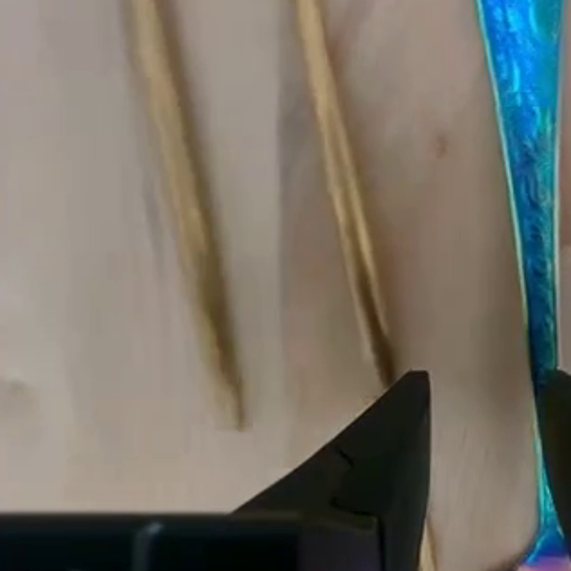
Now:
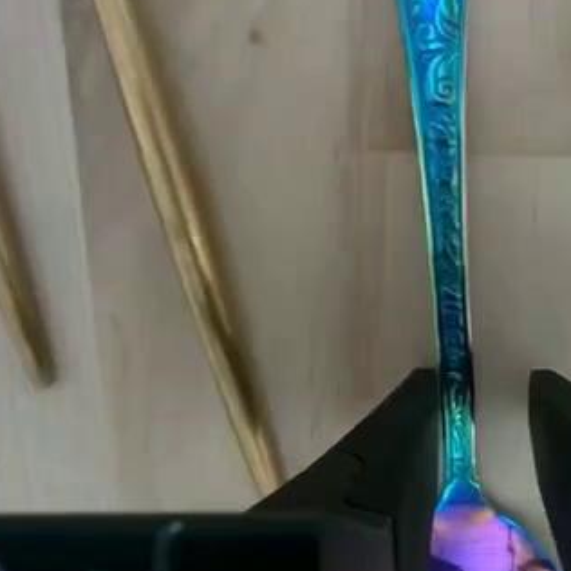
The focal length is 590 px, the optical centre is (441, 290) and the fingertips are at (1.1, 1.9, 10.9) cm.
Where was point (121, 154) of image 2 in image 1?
[323, 231]
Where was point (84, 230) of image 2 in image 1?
[279, 293]
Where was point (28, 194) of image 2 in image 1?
[233, 255]
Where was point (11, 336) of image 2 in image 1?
[209, 373]
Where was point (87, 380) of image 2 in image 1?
[269, 423]
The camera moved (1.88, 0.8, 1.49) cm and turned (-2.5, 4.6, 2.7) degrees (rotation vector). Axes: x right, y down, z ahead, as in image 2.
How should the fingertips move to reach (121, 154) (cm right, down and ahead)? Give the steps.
Match in image 1: (323, 231)
Lens distortion: small
Without the rotation = (323, 231) rotated by (2.5, -4.6, -2.7) degrees = (269, 210)
Disparity in x = 269 - 121 = 148 px
Pixels from centre = 269 - 441 = -172 px
Depth = (focal length · move right - pixels from centre · move ahead) / disparity = (590 · 1.88 - (-172) · 1.49) / 148 = (1109.2 - (-256.28)) / 148 = 1365.48 / 148 = 9.2 cm
Right of the camera = (x - centre x) · depth / focal length = (121 - 441) · 9.2 / 590 = -5.0 cm
Down from the camera = (y - centre y) · depth / focal length = (154 - 290) · 9.2 / 590 = -2.1 cm
From the fingertips = (right, down, depth) - fingertips = (-5.0, -2.1, 9.2) - (1.1, 1.9, 10.9) = (-6.1, -4.0, -1.7) cm
Would the fingertips close on that exact spot? no
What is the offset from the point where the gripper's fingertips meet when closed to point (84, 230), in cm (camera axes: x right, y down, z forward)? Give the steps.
Match in image 1: (279, 293)
Lens distortion: small
Without the rotation = (279, 293) rotated by (2.5, -4.6, -2.7) degrees = (226, 276)
Disparity in x = 226 - 84 = 142 px
Pixels from centre = 226 - 441 = -215 px
Depth = (focal length · move right - pixels from centre · move ahead) / disparity = (590 · 1.88 - (-215) · 1.49) / 142 = (1109.2 - (-320.35)) / 142 = 1429.55 / 142 = 10.1 cm
Right of the camera = (x - centre x) · depth / focal length = (84 - 441) · 10.1 / 590 = -6.1 cm
Down from the camera = (y - centre y) · depth / focal length = (230 - 290) · 10.1 / 590 = -1.0 cm
From the fingertips = (right, down, depth) - fingertips = (-6.1, -1.0, 10.1) - (1.1, 1.9, 10.9) = (-7.2, -2.9, -0.8) cm
Would the fingertips close on that exact spot? no
